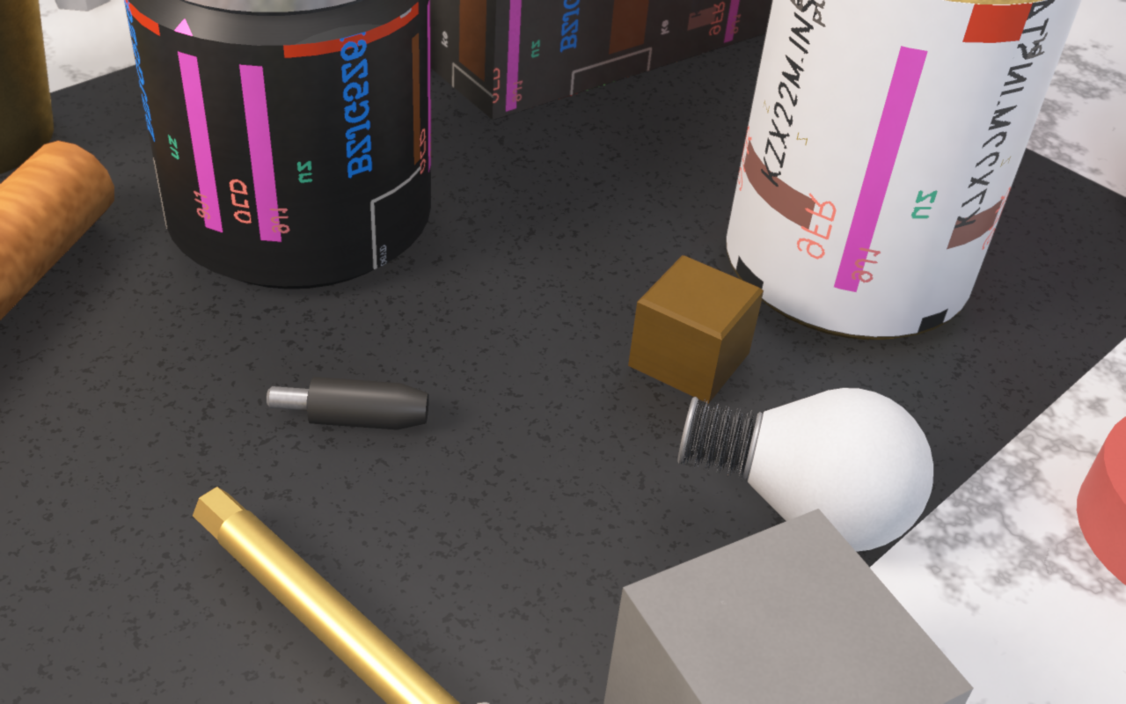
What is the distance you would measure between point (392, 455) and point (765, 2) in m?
0.260

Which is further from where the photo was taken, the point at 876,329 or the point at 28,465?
the point at 876,329

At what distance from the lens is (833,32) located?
0.960 ft

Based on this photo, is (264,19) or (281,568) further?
(264,19)

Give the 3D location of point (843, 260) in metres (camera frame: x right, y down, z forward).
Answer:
(0.075, -0.024, 0.327)

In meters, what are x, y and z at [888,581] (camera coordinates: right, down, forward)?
(0.076, 0.054, 0.285)

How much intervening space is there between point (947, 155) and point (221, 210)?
7.39 inches

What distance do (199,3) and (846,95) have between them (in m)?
0.157

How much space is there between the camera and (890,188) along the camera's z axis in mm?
309

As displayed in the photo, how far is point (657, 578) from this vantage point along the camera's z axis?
0.738 feet

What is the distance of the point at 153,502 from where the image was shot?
0.287m

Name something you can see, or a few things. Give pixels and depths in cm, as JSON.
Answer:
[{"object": "plug", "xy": [354, 403], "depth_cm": 30.2}]

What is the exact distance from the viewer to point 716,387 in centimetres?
32.3

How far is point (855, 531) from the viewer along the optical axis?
0.887 ft

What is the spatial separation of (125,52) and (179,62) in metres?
0.160

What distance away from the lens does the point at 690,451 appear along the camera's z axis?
11.35 inches

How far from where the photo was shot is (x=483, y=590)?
0.275 m

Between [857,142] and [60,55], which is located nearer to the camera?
[857,142]
